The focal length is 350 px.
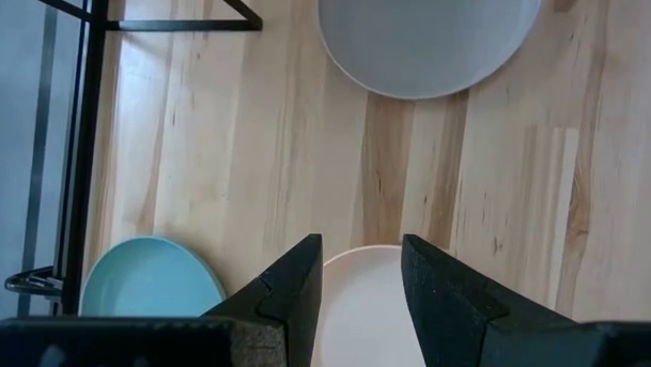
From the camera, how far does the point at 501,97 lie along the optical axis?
0.956 ft

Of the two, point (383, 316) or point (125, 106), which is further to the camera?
point (125, 106)

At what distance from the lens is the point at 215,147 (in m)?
0.369

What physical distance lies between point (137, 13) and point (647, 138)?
0.512 m

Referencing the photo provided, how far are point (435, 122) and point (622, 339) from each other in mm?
289

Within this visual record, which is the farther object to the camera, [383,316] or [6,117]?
[6,117]

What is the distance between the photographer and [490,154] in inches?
11.54

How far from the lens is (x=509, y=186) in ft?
0.945

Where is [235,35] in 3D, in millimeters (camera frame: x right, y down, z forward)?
(-93, -154, 366)

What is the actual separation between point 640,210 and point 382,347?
0.240 metres

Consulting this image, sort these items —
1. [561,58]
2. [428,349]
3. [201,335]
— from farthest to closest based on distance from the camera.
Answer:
[561,58] > [428,349] > [201,335]

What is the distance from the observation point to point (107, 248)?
407 mm

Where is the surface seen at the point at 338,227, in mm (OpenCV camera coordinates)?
(13, 42, 329)

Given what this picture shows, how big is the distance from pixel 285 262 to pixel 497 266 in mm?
264

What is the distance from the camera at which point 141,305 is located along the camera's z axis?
39.0cm

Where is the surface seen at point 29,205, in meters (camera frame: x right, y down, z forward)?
(-1.393, 0.106, 1.649)

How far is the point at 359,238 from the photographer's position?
1.061 feet

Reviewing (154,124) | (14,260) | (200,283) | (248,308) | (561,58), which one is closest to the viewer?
(248,308)

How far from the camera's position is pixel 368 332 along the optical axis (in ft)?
1.044

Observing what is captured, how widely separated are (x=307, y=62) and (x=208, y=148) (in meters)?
0.137

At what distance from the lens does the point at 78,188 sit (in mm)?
408

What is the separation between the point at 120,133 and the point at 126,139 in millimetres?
12

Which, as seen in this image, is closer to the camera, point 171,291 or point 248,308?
point 248,308
